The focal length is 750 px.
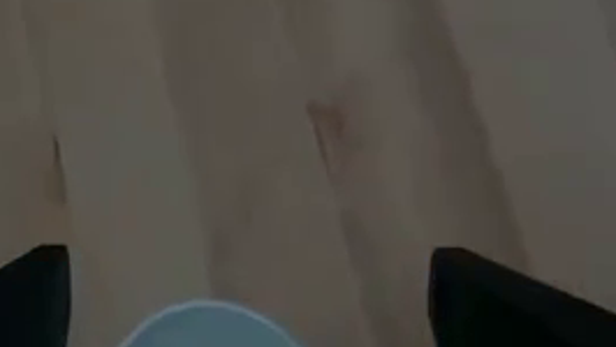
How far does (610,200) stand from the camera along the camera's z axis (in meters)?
0.234

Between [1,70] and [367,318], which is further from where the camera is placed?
[1,70]

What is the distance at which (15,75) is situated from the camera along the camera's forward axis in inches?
11.26

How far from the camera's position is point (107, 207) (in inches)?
10.50

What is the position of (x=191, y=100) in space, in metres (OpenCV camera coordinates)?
(-0.043, -0.026, 0.268)

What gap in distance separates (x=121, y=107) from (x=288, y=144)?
6.6 centimetres

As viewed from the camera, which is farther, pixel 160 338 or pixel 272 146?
pixel 272 146

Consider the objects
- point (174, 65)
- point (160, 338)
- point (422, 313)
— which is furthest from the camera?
point (174, 65)

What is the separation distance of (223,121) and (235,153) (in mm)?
13

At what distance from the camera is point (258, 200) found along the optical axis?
10.07 inches

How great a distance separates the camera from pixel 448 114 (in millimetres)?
249

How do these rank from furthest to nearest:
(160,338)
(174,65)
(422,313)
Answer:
1. (174,65)
2. (422,313)
3. (160,338)

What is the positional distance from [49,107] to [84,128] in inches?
0.73

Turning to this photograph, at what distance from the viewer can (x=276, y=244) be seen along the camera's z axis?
0.826 ft

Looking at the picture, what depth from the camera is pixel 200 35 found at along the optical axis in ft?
0.894

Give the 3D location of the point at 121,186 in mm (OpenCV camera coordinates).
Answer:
(-68, 5, 267)

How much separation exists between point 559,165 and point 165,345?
0.429ft

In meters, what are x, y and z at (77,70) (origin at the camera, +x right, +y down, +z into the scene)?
(-0.089, -0.040, 0.280)

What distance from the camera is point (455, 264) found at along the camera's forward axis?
0.103 m

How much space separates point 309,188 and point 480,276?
157 mm

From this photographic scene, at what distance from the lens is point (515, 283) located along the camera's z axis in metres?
0.096

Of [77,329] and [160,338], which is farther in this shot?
[77,329]

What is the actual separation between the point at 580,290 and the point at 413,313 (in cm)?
4.7
